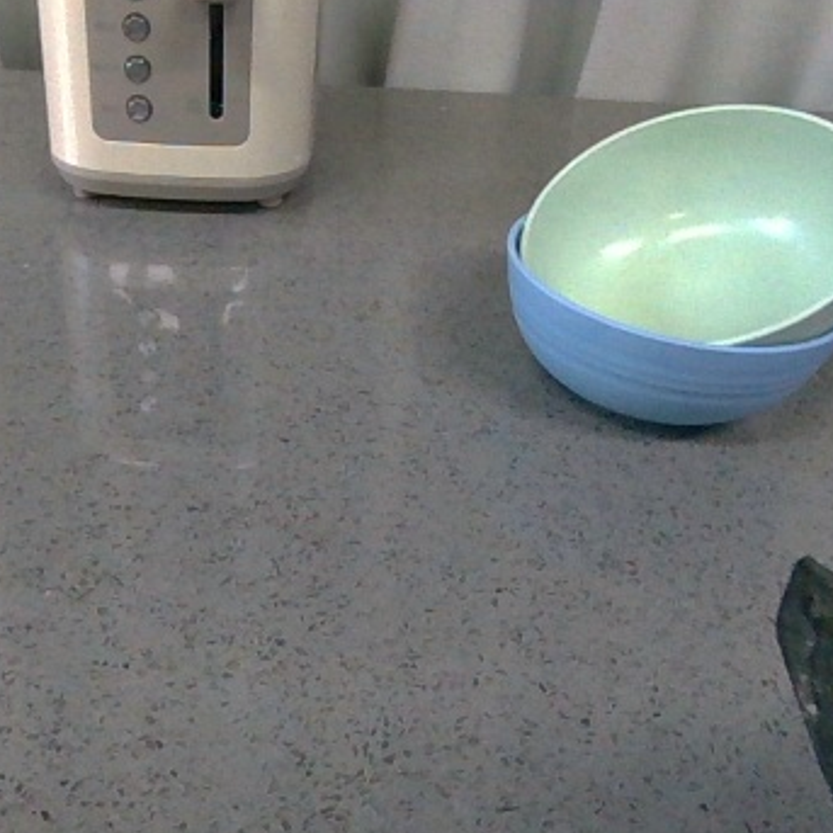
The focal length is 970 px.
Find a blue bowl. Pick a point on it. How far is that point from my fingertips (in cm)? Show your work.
Where the fingertips would meet: at (361, 592), depth ≈ 10.2 cm
Blue bowl: at (647, 375), depth ≈ 36.3 cm
Ahead = object depth - fingertip depth = 36.3 - 10.2 = 26.1 cm
Right of the fingertips ≈ 13.0 cm
Down from the fingertips ≈ -2.6 cm
Total distance = √(ahead² + right² + down²) = √(26.1² + 13.0² + (-2.6)²) = 29.3 cm
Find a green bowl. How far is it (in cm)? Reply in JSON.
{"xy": [722, 227], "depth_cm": 42.8}
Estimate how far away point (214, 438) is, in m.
0.376
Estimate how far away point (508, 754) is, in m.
0.259
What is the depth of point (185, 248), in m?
0.519
